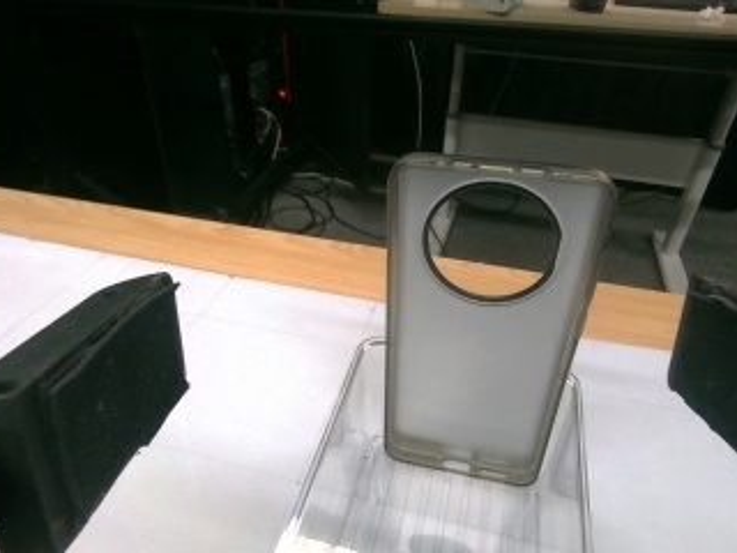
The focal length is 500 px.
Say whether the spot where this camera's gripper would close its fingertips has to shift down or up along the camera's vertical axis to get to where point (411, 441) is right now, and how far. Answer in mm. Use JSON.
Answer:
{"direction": "down", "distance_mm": 79}

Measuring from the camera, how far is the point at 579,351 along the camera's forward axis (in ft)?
1.088

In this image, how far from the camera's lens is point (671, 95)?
1.424 m

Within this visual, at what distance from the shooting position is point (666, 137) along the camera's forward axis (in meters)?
1.457

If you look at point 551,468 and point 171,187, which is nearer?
point 551,468

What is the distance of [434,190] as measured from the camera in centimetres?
18.3

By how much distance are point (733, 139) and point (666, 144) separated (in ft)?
1.662

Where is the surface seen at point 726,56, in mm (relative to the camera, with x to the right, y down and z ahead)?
(614, -377, 832)

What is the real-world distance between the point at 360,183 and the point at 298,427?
1.540 metres

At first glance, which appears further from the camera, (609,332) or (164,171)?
(164,171)

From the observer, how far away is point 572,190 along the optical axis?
16.9 centimetres

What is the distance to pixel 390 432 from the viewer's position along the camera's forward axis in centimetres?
26.1

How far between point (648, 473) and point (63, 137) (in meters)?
1.613

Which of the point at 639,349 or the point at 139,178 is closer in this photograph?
the point at 639,349

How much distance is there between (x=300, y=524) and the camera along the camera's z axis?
0.560 ft

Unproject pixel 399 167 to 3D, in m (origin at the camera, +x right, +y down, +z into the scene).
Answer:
(0.011, -0.040, 0.182)

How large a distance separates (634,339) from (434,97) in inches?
56.52

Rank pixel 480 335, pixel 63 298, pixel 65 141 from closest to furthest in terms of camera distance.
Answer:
1. pixel 480 335
2. pixel 63 298
3. pixel 65 141

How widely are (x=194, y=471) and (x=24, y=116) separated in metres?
1.463

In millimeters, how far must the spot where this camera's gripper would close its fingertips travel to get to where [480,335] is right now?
109

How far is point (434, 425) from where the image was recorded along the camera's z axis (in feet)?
0.818

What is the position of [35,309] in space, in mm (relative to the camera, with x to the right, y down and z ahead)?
(-246, 25, 375)

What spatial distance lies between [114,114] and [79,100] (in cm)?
9.2

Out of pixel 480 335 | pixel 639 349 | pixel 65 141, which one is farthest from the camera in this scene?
pixel 65 141

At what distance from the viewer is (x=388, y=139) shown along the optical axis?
1831mm

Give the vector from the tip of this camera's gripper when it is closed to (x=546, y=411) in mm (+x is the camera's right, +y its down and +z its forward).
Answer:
(69, 55, 114)

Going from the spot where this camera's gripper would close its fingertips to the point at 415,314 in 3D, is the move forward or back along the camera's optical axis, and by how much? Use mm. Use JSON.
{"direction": "forward", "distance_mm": 104}
